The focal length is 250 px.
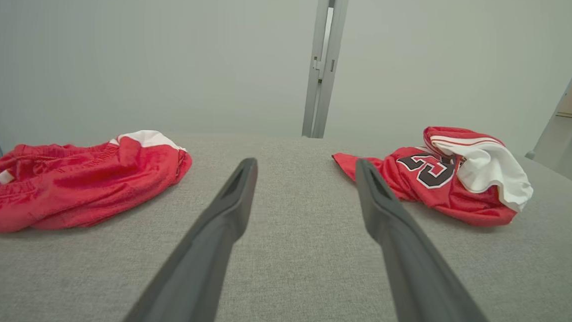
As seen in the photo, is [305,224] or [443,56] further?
[443,56]

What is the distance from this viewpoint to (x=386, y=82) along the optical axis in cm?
77.6

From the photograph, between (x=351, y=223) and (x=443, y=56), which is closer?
(x=351, y=223)

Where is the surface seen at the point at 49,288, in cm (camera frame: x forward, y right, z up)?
(20.8, -20.0, -10.8)

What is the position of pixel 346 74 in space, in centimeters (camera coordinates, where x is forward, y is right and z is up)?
(75.5, 19.1, 27.3)

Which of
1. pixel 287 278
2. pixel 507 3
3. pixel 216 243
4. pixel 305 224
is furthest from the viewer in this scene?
pixel 507 3

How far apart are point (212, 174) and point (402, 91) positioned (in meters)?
0.708

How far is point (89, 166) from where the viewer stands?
0.269 metres

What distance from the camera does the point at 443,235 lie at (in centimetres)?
28.8

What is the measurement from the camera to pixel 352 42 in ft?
2.332

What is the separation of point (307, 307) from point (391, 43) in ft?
2.519

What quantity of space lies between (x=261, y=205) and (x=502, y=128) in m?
1.086

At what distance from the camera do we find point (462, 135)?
343 millimetres

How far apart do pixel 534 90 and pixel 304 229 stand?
1129 millimetres

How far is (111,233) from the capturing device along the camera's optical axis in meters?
0.258

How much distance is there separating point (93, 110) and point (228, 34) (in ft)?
1.564

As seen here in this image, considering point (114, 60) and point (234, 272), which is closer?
point (234, 272)

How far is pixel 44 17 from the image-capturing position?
2.052ft

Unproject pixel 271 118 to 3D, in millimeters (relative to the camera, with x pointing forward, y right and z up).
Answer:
(815, -45, 141)

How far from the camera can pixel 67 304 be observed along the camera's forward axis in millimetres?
199

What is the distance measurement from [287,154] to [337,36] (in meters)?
0.469

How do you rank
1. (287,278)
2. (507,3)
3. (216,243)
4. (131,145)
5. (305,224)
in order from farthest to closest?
(507,3), (131,145), (305,224), (287,278), (216,243)

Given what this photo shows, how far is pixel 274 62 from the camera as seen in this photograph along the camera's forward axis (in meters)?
0.730
